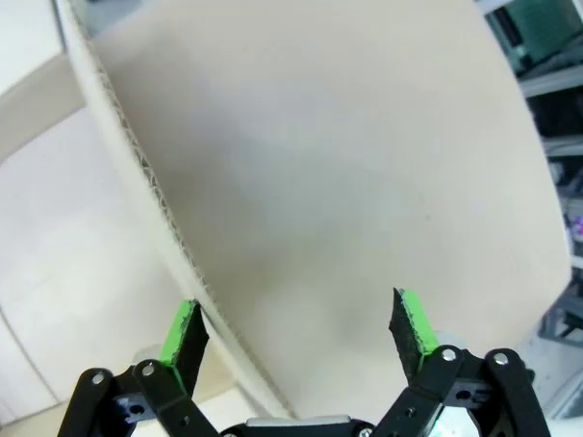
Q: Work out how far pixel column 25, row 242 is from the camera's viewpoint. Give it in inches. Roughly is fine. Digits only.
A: 11
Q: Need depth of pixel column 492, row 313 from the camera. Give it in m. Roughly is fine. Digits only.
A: 0.40
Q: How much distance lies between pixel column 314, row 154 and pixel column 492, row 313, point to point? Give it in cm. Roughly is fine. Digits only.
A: 31
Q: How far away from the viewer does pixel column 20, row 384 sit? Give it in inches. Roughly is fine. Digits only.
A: 11
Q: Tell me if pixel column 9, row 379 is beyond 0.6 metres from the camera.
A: no
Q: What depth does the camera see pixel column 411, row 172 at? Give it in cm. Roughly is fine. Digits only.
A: 35
